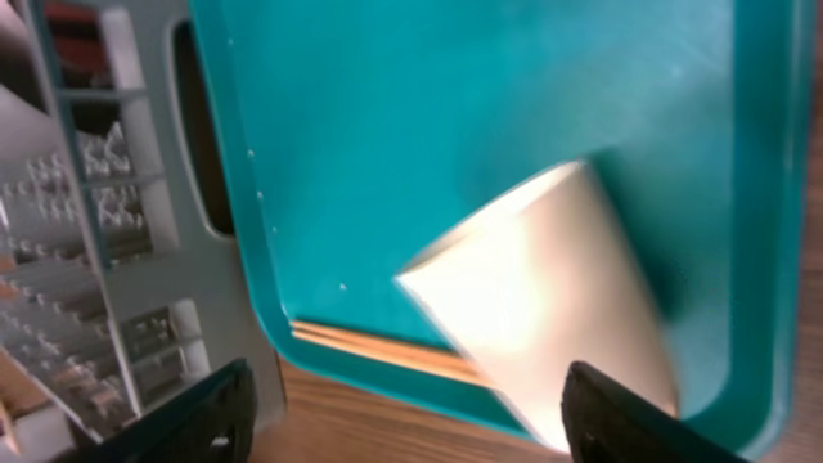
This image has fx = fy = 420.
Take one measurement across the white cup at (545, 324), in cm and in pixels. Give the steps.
Actual size ≈ 6.9 cm
Endpoints: (472, 361), (640, 277)
Apparent size = √((640 − 472)² + (361 − 277)²) = 188 px
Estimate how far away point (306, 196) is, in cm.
27.2
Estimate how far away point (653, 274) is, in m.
0.162
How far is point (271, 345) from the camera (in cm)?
31.0
